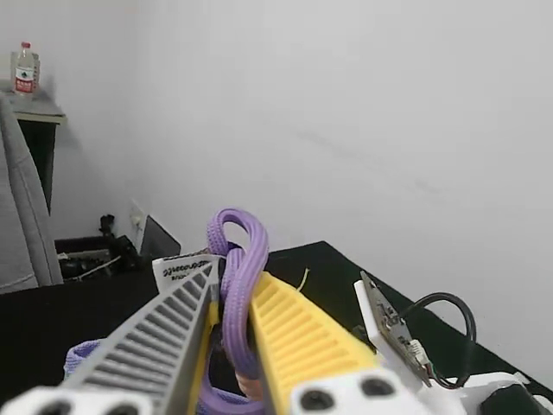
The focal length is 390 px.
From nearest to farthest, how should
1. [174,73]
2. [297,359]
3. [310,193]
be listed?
[297,359] < [310,193] < [174,73]

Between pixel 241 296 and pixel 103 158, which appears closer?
pixel 241 296

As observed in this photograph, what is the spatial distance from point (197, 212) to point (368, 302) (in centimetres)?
113.3

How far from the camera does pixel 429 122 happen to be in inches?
28.49

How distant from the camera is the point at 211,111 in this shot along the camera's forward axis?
1188 mm

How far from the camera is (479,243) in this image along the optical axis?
26.49 inches

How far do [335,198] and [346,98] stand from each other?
0.722 feet

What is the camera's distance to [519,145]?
623 mm

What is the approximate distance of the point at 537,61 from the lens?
0.60 m

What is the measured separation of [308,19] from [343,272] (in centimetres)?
57.7

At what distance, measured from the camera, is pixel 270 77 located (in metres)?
1.00

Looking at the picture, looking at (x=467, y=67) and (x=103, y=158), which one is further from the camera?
(x=103, y=158)

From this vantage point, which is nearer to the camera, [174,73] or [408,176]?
[408,176]

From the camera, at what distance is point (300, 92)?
934 mm

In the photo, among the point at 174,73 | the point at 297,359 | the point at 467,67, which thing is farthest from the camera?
the point at 174,73

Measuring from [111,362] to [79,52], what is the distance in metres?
1.80

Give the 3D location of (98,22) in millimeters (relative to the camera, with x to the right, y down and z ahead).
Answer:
(-658, -720, 1555)

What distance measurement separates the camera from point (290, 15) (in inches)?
36.81

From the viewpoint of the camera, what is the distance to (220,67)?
1137 millimetres

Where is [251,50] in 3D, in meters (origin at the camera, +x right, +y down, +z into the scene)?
(-0.037, -0.407, 1.040)

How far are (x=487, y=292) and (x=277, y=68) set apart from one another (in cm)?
67.6

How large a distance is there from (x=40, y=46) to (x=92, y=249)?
0.90 metres

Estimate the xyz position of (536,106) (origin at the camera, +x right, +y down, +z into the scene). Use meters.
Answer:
(0.421, -0.150, 0.606)
